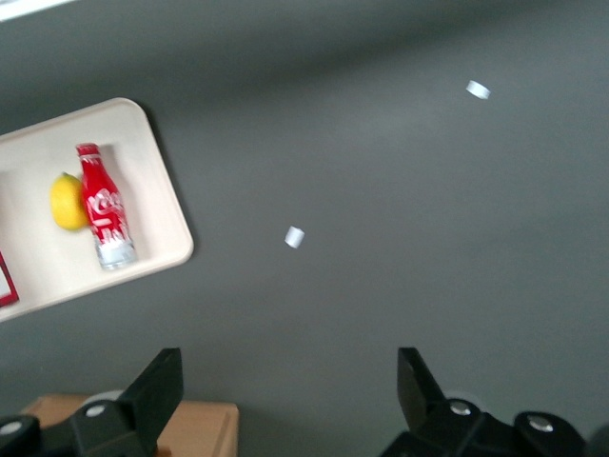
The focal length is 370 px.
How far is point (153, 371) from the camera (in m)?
0.12
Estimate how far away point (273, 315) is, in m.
0.61
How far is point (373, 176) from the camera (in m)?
0.59
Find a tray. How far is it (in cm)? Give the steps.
Position in the image: (51, 261)
Endpoints: (45, 122), (99, 289)
Size in pixels = sqrt((99 - 45)^2 + (289 - 122)^2) = 176 px
Real size ≈ 27.3 cm
Depth = focal length * real size / size in pixels = 370 * 27.3 / 176 = 57.4 cm
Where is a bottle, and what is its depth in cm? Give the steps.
Position in the image: (102, 200)
Endpoints: (87, 144), (119, 266)
Size in pixels = sqrt((119 - 87)^2 + (266 - 144)^2) = 126 px
Real size ≈ 19.1 cm
Depth = focal length * real size / size in pixels = 370 * 19.1 / 126 = 56.1 cm
